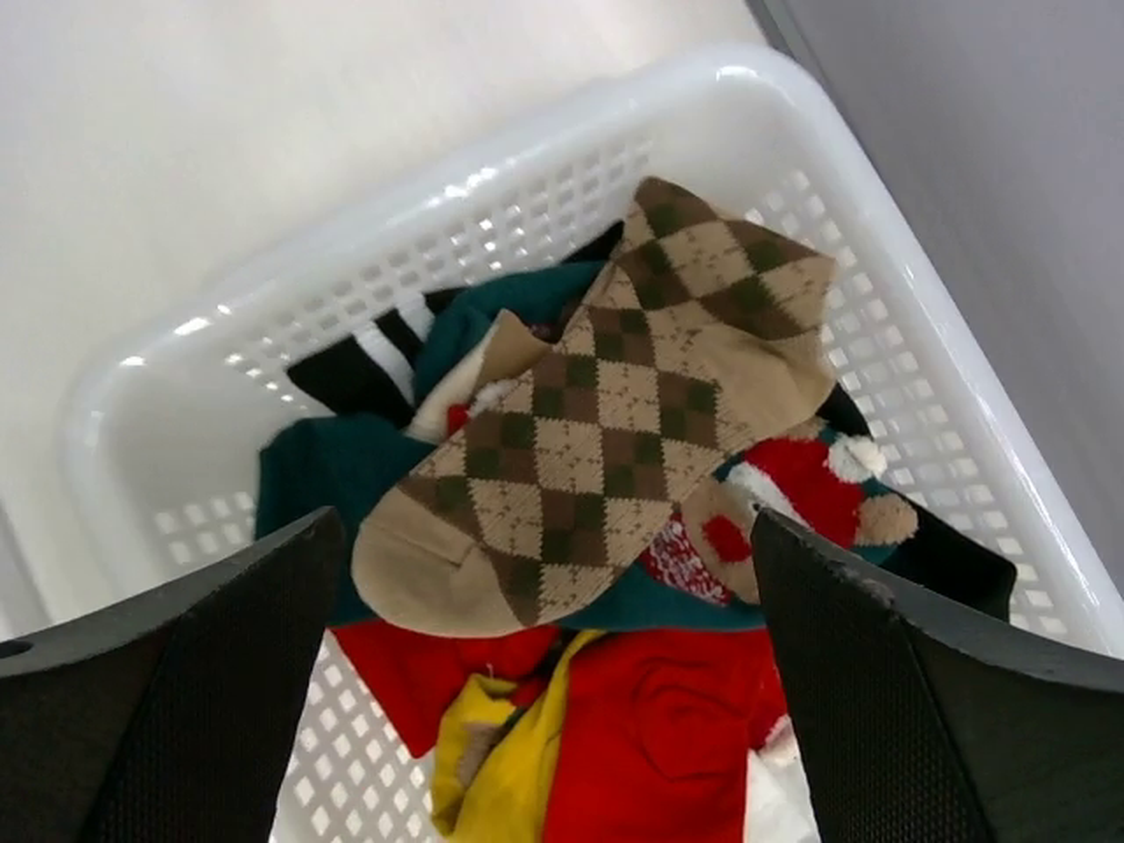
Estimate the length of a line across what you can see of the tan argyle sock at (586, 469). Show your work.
Real span ≈ 17.7 cm
Edge pixels: (449, 637), (780, 236)
Span in pixels = sqrt((780 - 449)^2 + (637 - 236)^2) = 520 px
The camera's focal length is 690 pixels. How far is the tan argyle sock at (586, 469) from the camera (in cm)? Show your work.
Depth = focal length * real span / span in pixels = 690 * 17.7 / 520 = 23.5 cm
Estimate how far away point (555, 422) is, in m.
0.241
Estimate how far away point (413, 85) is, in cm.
32.4
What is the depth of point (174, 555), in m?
0.207
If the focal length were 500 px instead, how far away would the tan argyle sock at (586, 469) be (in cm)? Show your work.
Depth = focal length * real span / span in pixels = 500 * 17.7 / 520 = 17.0 cm
